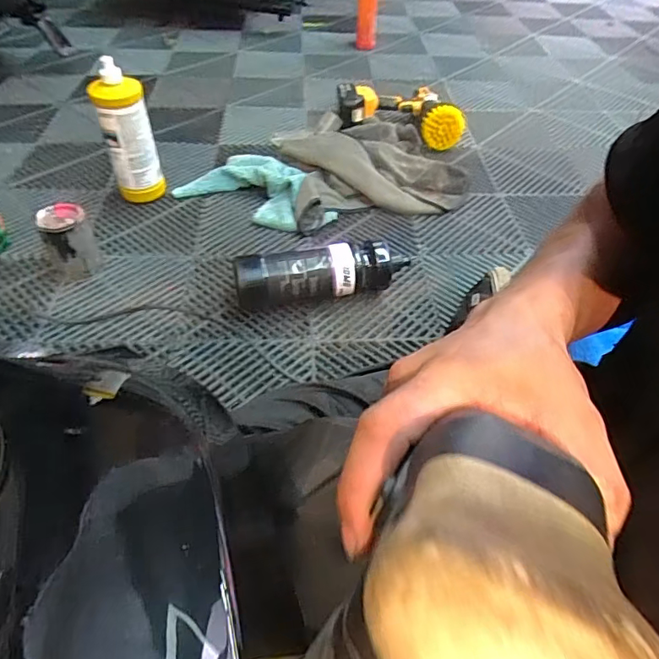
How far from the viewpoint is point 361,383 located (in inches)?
21.37

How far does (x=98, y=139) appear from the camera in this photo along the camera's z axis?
1070 millimetres

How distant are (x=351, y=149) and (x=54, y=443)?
74.3 centimetres

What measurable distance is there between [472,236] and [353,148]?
0.290 metres

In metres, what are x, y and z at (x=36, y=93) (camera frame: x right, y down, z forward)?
(-0.717, -0.579, 1.221)

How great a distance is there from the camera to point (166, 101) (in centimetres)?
123.1

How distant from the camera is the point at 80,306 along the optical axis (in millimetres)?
758

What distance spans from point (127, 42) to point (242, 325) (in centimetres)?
115.6

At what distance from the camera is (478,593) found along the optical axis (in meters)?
0.089

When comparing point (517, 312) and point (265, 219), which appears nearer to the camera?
point (517, 312)

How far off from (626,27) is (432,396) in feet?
6.961

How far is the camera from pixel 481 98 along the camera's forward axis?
1.316m

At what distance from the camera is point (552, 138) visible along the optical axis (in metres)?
1.172

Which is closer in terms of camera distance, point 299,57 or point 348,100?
point 348,100

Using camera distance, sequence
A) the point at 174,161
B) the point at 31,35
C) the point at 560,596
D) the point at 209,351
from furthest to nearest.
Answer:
the point at 31,35
the point at 174,161
the point at 209,351
the point at 560,596

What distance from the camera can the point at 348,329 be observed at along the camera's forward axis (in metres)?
0.755

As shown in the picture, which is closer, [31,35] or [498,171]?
[498,171]

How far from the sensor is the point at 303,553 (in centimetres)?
35.7

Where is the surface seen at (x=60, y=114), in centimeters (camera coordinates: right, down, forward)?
(-62.6, -50.0, 115.9)

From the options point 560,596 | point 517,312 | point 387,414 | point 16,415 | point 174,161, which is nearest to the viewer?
point 560,596

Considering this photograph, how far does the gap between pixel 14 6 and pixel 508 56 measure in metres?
1.340

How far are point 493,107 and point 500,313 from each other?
122.3cm

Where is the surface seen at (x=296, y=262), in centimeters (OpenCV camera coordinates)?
(-4.8, -9.8, 73.0)
